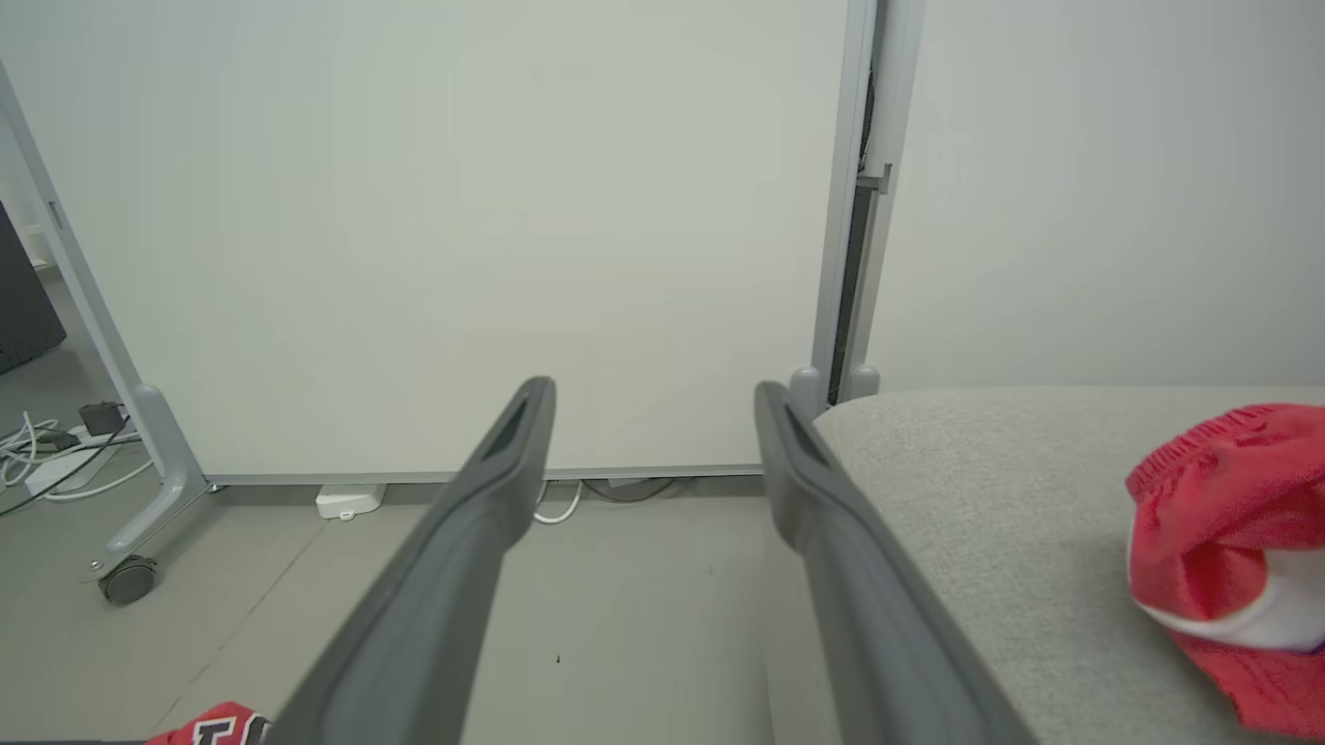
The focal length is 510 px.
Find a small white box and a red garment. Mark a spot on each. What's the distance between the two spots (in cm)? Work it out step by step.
Small white box: at (352, 500), depth ≈ 80.9 cm
Red garment: at (1207, 565), depth ≈ 16.9 cm
Difference across the image ≈ 70.4 cm
Depth difference = 80.9 - 16.9 = 64.0 cm
Straight-line distance = √(difference across the image² + depth difference²) = √(70.4² + 64.0²) = 95.1 cm
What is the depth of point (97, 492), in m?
0.88
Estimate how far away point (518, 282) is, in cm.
64.6
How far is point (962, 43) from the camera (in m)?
0.52
